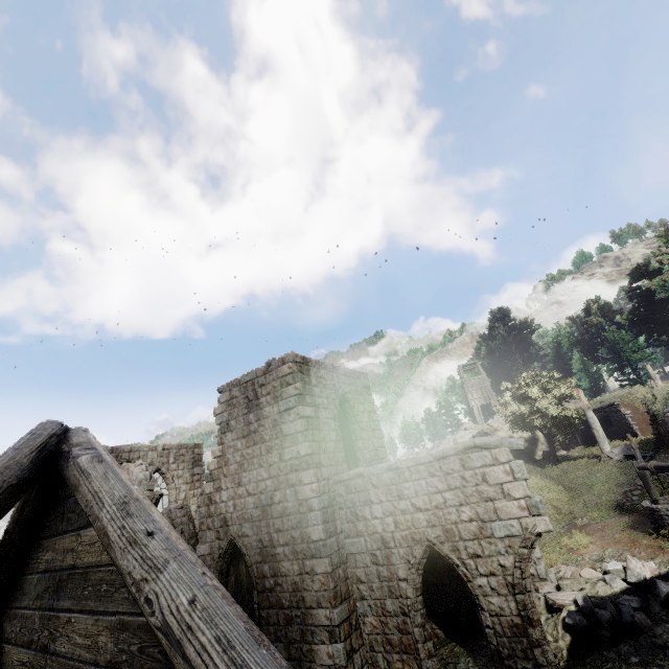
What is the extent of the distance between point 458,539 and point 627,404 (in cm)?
2419

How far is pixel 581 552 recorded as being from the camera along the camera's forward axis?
12.3 metres

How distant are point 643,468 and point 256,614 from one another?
47.9 ft

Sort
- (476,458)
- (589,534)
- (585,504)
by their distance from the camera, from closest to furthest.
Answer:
(476,458) → (589,534) → (585,504)

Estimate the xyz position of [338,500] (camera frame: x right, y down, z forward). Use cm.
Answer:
(12, 562, 1134)

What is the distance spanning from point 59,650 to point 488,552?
8981 millimetres

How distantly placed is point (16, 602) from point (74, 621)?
199 centimetres

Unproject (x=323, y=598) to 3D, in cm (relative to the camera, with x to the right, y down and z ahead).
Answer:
(-32, 764, 968)

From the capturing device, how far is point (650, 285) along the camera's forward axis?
1166 inches

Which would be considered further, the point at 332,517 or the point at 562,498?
the point at 562,498

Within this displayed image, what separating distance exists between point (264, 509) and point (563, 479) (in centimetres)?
1994

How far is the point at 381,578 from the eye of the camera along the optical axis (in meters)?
10.0

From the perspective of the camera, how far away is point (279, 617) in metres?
10.3

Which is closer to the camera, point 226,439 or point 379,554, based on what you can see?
point 379,554

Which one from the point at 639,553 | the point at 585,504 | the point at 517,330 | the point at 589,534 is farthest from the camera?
the point at 517,330

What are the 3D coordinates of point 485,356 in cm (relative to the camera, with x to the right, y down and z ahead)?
(2393, 356, 5300)

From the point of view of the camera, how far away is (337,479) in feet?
37.8

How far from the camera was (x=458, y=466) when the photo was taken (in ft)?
31.3

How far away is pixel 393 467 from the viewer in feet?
34.5

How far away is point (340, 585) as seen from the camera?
9953 millimetres

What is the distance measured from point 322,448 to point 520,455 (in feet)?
97.9

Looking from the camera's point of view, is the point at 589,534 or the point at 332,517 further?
the point at 589,534

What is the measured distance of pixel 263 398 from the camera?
41.9 ft
